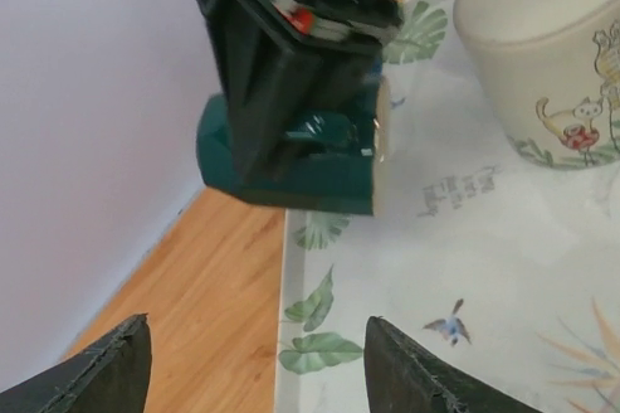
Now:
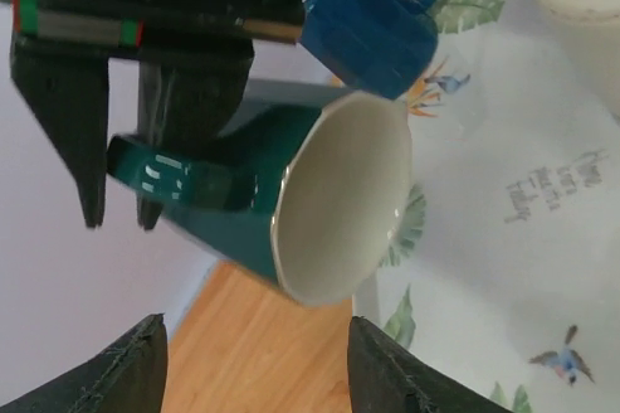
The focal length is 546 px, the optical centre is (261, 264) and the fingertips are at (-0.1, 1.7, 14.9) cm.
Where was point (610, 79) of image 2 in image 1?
[505, 101]
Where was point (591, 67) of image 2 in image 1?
[492, 88]
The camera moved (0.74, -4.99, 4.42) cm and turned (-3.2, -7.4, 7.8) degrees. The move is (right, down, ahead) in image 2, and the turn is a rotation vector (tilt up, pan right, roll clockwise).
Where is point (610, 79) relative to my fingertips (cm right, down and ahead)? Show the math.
Same point in image 1: (505, 101)
Lens distortion: small
Without the rotation = (505, 101) rotated by (3.2, 7.4, -7.8) degrees = (572, 15)
Disparity in y = 15 - 79 = -64 px
Pixels from centre = 15 - 264 = -249 px
Depth = (focal length · move down - pixels from centre · move ahead) / disparity = (546 · (-4.99) - (-249) · 4.42) / (-64) = (-2724.54 - (-1100.58)) / (-64) = -1623.96 / (-64) = 25.4 cm
Right of the camera ≈ 16.5 cm
Down from the camera ≈ -8.7 cm
From the fingertips = (right, down, depth) - fingertips = (16.5, -8.7, 25.4) - (-0.1, 1.7, 14.9) = (16.6, -10.4, 10.5) cm
Between the fingers? no
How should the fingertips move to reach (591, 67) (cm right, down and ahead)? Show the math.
Same point in image 1: (492, 88)
Lens distortion: small
Without the rotation = (492, 88) rotated by (3.2, 7.4, -7.8) degrees = (555, 3)
Disparity in y = 3 - 67 = -64 px
Pixels from centre = 3 - 264 = -261 px
Depth = (focal length · move down - pixels from centre · move ahead) / disparity = (546 · (-4.99) - (-261) · 4.42) / (-64) = (-2724.54 - (-1153.62)) / (-64) = -1570.92 / (-64) = 24.5 cm
Right of the camera ≈ 15.0 cm
Down from the camera ≈ -9.0 cm
From the fingertips = (right, down, depth) - fingertips = (15.0, -9.0, 24.5) - (-0.1, 1.7, 14.9) = (15.1, -10.7, 9.6) cm
Between the fingers? no
